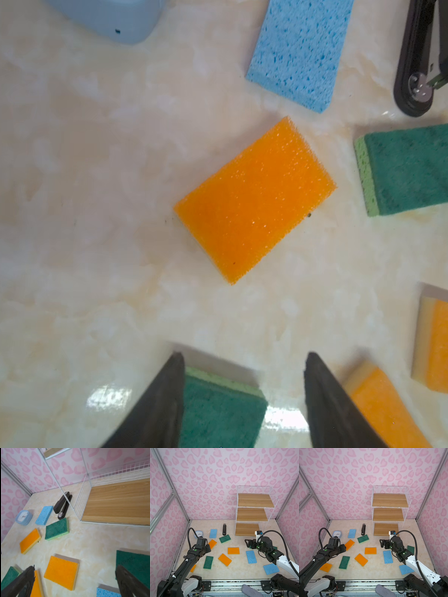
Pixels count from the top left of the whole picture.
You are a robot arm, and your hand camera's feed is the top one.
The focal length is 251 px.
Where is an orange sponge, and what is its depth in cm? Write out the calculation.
Position in the image: (254, 200)
Opposite edges: (201, 246), (315, 156)
Apparent span = sqrt((315 - 201)**2 + (246 - 156)**2) = 145 px
True span ~ 11.3 cm
Distance = focal length * true span / apparent span = 251 * 11.3 / 145 = 19.6 cm
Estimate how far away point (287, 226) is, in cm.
19.5
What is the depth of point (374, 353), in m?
0.22
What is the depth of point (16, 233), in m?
0.17
